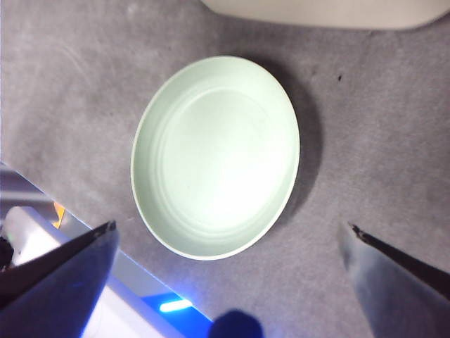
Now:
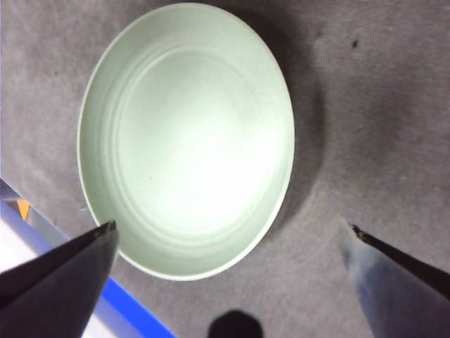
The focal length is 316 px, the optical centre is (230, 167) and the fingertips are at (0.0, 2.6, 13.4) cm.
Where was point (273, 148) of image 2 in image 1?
[284, 154]
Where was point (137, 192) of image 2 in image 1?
[177, 199]
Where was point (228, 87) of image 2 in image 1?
[249, 114]
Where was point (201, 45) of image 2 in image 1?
[228, 85]
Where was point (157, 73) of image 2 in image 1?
[195, 108]
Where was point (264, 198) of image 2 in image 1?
[279, 191]
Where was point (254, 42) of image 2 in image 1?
[268, 79]
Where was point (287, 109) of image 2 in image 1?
[294, 124]
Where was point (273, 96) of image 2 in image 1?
[283, 116]
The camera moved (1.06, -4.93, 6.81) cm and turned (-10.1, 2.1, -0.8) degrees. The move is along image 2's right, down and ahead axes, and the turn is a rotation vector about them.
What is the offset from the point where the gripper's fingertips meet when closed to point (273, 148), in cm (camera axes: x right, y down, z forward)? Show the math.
In image 1: (284, 154)
Lens distortion: small
Without the rotation = (284, 154) rotated by (10.1, -2.1, 0.8) degrees = (274, 98)
Parallax in y = 98 - 148 = -50 px
Pixels from centre = 98 - 167 = -69 px
Depth = (focal length * move down - pixels from centre * move ahead) / parallax = (316 * (-4.93) - (-69) * 6.81) / (-50) = (-1557.88 - (-469.89)) / (-50) = -1087.99 / (-50) = 21.8 cm
Right of the camera = (x - centre x) * depth / focal length = (273 - 230) * 21.8 / 316 = 3.0 cm
Down from the camera = (y - centre y) * depth / focal length = (148 - 167) * 21.8 / 316 = -1.3 cm
From the fingertips = (right, down, depth) - fingertips = (3.0, -1.3, 21.8) - (0.0, 2.6, 13.4) = (3.0, -3.9, 8.4) cm
Would closing now pinch that exact spot? no
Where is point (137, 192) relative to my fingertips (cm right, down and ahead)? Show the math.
In image 1: (177, 199)
Lens distortion: small
Without the rotation = (177, 199) rotated by (10.1, -2.1, 0.8) degrees = (165, 142)
Parallax in y = 142 - 192 = -50 px
Pixels from centre = 142 - 167 = -25 px
Depth = (focal length * move down - pixels from centre * move ahead) / parallax = (316 * (-4.93) - (-25) * 6.81) / (-50) = (-1557.88 - (-170.25)) / (-50) = -1387.63 / (-50) = 27.8 cm
Right of the camera = (x - centre x) * depth / focal length = (137 - 230) * 27.8 / 316 = -8.2 cm
Down from the camera = (y - centre y) * depth / focal length = (192 - 167) * 27.8 / 316 = 2.2 cm
From the fingertips = (right, down, depth) - fingertips = (-8.2, 2.2, 27.8) - (0.0, 2.6, 13.4) = (-8.2, -0.4, 14.4) cm
Would closing now pinch that exact spot? no
